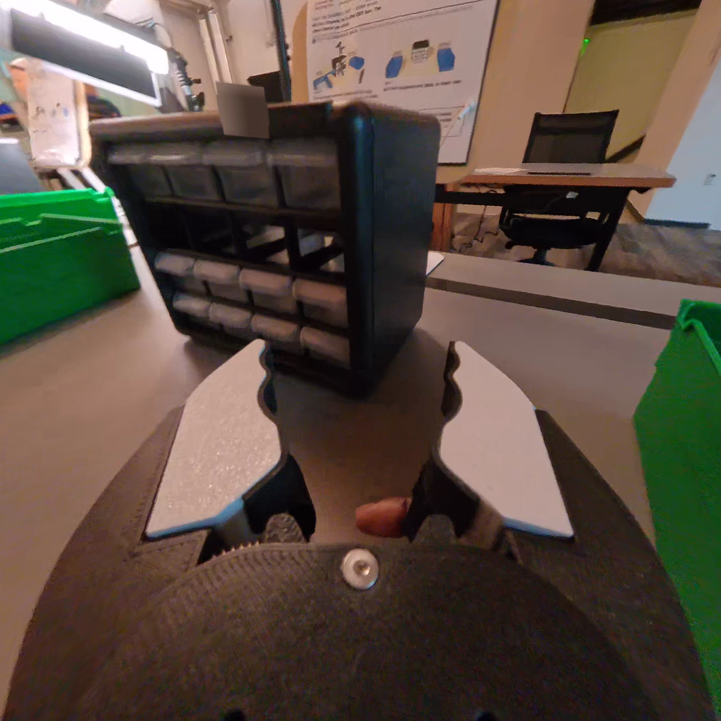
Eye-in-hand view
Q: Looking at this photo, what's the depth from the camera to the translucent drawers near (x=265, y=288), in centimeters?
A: 26.1cm.
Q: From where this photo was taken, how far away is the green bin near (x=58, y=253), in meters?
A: 0.400m.
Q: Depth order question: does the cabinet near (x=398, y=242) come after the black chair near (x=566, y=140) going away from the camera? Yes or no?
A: No.
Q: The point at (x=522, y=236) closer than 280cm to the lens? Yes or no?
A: Yes.
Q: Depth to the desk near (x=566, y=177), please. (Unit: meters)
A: 1.276m.
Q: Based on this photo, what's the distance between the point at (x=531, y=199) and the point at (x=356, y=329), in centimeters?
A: 165.7cm.
